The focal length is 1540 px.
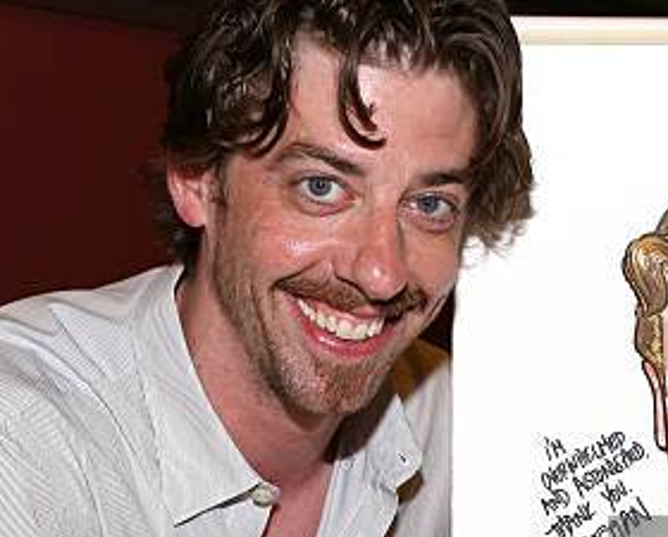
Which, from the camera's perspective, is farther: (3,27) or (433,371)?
(3,27)

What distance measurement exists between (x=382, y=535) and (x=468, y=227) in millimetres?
372

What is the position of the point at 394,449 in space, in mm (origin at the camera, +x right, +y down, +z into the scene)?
(63, 189, 1602)

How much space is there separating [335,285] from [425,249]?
0.10 metres

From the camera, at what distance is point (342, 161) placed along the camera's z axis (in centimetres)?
138

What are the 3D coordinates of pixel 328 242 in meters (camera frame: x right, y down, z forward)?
(-0.01, -0.02, 1.41)

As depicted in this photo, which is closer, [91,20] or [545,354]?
[545,354]

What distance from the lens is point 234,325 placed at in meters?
1.53

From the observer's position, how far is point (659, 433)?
4.20 feet

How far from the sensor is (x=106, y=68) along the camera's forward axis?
104 inches

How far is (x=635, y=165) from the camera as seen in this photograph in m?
1.30

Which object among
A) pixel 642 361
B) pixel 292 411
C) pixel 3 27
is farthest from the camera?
pixel 3 27

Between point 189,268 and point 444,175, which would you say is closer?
point 444,175

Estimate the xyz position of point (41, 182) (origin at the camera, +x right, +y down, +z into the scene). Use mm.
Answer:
(-464, -135, 2533)

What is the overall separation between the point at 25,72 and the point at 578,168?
1399 millimetres

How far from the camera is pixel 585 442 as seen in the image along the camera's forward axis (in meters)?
1.29

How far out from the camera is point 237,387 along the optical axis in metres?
1.55

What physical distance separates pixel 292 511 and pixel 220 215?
0.32 m

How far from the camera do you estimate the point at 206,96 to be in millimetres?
1545

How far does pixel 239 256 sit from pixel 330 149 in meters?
0.17

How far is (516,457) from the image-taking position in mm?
1291

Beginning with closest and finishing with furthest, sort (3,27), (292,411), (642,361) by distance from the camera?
(642,361) → (292,411) → (3,27)

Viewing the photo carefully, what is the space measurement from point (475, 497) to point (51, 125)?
1447 mm
